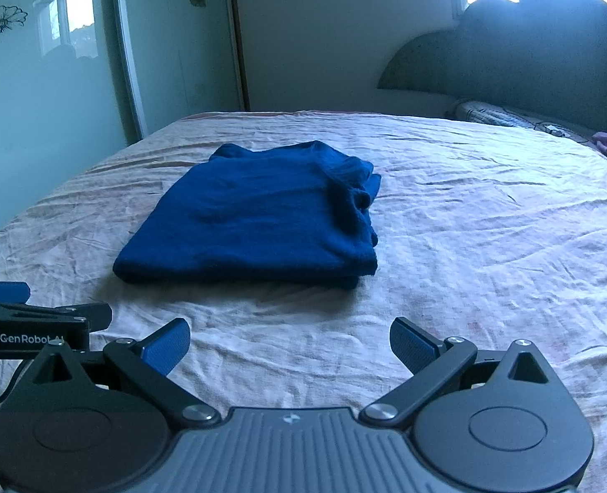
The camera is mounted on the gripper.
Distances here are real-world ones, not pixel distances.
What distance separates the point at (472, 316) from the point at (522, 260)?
9.9cm

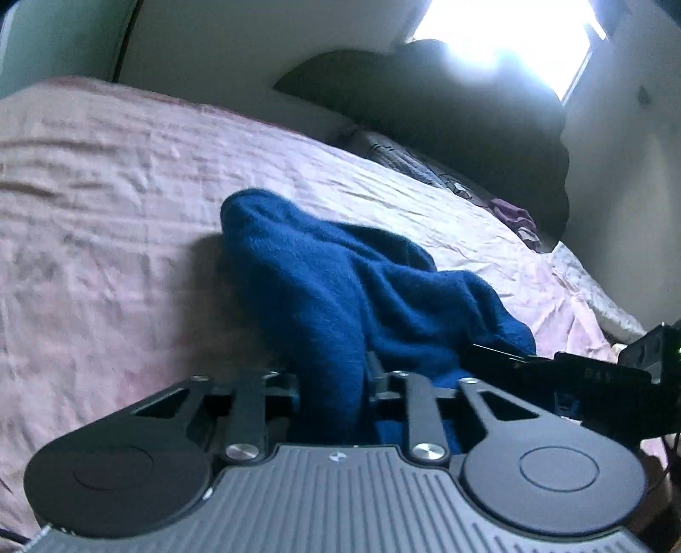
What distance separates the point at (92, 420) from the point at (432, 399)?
13.8cm

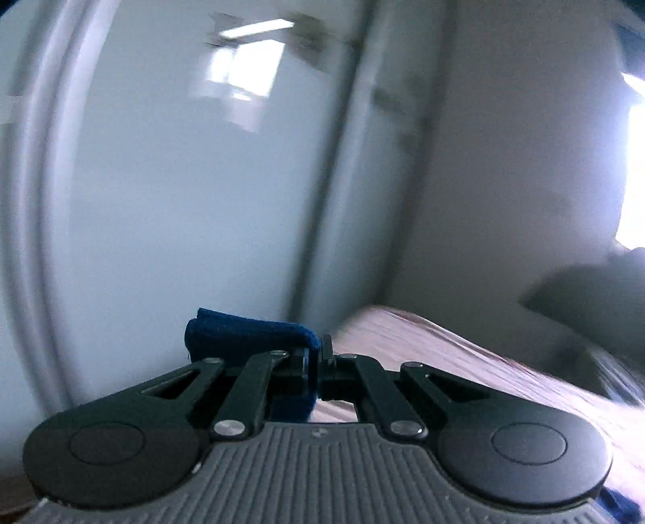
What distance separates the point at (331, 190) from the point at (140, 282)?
58.8cm

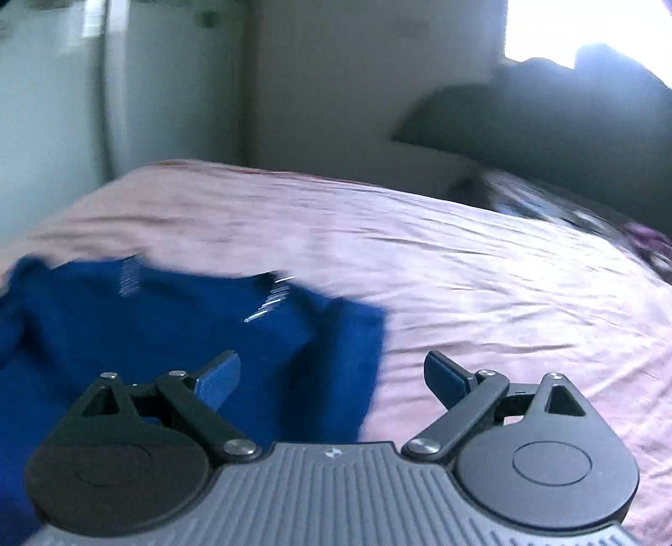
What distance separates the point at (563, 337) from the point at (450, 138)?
121.6cm

